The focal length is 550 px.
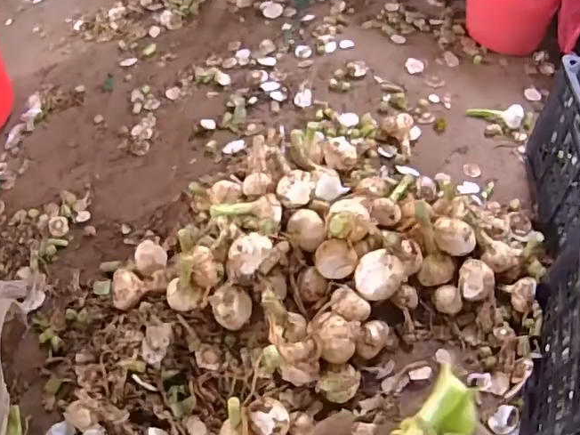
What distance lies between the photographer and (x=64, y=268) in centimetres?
89.3

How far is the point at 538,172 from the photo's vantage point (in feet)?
3.045

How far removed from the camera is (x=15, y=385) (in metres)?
0.765

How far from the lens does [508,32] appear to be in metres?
1.097

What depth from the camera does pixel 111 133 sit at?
106.1 centimetres

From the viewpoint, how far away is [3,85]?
1042mm

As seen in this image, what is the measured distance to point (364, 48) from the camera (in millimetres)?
1181

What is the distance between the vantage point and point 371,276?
74.1cm
